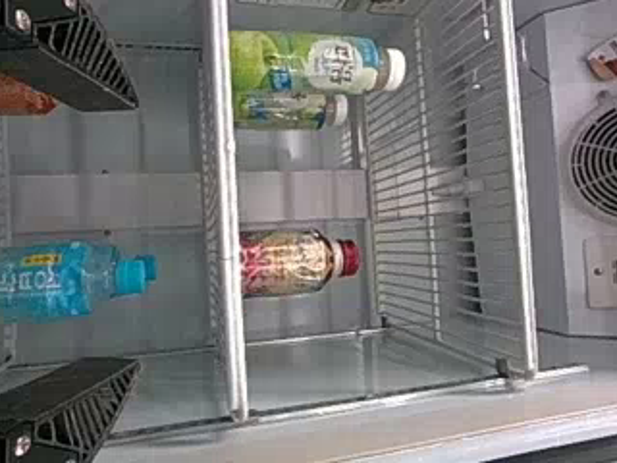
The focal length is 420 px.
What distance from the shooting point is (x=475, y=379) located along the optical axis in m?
0.436

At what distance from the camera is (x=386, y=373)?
0.490m

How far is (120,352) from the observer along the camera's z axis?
63.2 centimetres

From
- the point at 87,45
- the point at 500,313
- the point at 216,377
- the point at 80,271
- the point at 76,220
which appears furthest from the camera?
the point at 500,313

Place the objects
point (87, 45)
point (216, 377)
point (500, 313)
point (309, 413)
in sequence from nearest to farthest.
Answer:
1. point (87, 45)
2. point (309, 413)
3. point (216, 377)
4. point (500, 313)

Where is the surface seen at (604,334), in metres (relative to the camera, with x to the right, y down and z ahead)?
(0.405, 0.142, 0.588)

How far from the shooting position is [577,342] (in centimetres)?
57.8

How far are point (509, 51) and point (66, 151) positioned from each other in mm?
605

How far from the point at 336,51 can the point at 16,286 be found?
335 millimetres

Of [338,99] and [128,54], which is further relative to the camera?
[128,54]

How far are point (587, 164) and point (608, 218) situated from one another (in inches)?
3.07

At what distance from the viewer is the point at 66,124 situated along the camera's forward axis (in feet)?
2.037

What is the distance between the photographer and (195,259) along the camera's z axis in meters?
0.671

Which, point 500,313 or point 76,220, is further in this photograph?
point 500,313

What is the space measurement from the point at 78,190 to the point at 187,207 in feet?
0.528

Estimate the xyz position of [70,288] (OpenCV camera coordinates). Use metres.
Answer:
(-0.192, 0.046, 0.329)

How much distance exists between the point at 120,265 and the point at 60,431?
25.0 cm

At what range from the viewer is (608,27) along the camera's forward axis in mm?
581

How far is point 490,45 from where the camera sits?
0.443 m

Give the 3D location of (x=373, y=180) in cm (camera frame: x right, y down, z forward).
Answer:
(10.9, -8.8, 72.6)

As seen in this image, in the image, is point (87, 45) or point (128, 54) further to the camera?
point (128, 54)

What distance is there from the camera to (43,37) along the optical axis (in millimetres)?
120

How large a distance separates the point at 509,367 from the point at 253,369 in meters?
0.293
